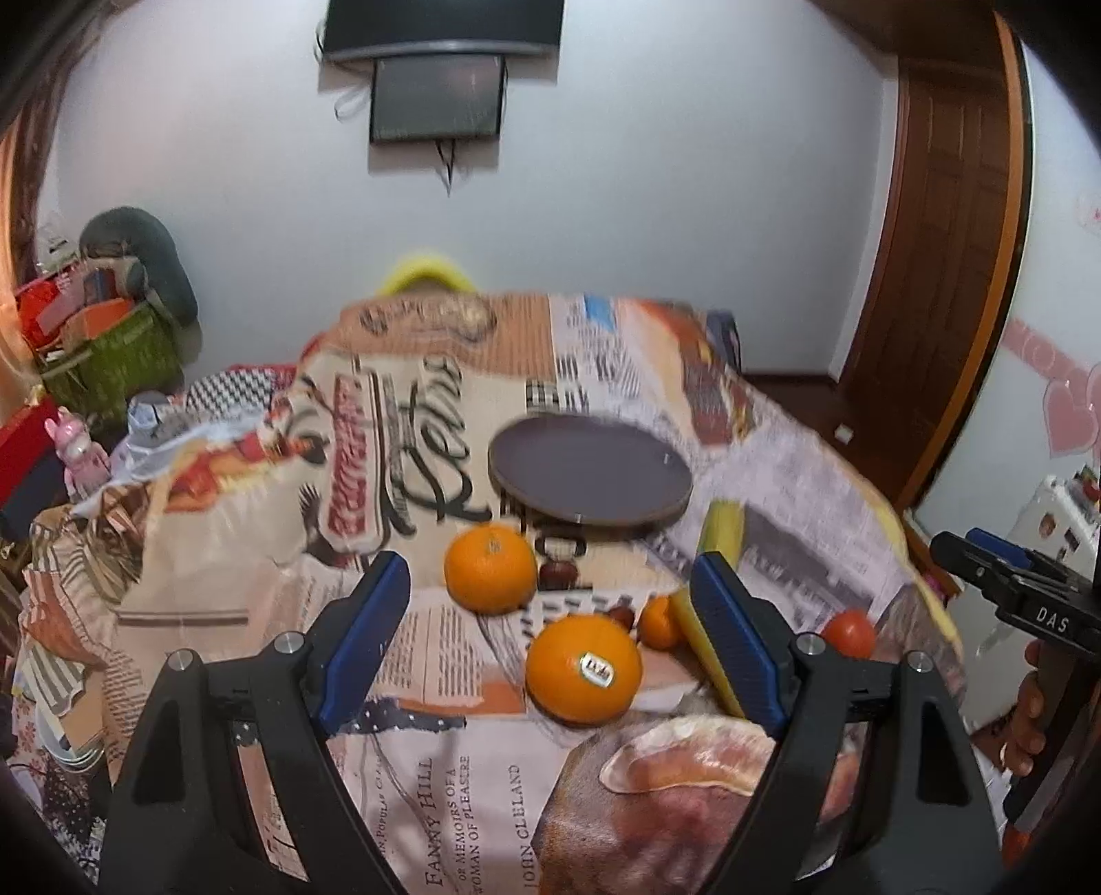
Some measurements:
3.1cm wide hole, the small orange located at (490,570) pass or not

No

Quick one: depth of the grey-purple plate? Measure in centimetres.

40.7cm

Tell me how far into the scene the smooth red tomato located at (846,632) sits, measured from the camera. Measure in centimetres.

23.1cm

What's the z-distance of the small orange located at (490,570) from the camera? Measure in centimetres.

26.0cm

